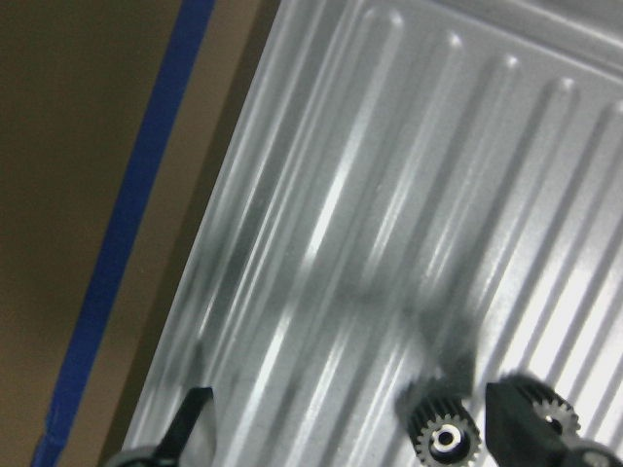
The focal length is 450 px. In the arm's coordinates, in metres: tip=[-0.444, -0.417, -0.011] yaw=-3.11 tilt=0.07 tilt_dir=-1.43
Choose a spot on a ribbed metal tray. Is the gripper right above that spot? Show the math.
Ribbed metal tray: at (412, 224)
Where the gripper would land: (346, 396)
Error right in the image ~ 0.022 m
Error up in the image ~ 0.060 m
Image right, in the arm's axes = (cos(yaw), sin(yaw)) = (cos(-3.11), sin(-3.11)) = (-1.000, -0.032)
Image up, in the arm's axes = (-sin(yaw), cos(yaw)) = (0.032, -1.000)
Move = error right * image right + error up * image up = 0.022 * (-1.000, -0.032) + 0.060 * (0.032, -1.000) = (-0.020, -0.061) m
Goal = tip + move = (-0.444, -0.417) + (-0.020, -0.061) = (-0.464, -0.478) m
Distance to move = sqrt((-0.020)**2 + (-0.061)**2) = 0.064 m
Lined up (within 0.02 m)? 0.064 >= 0.02, so no
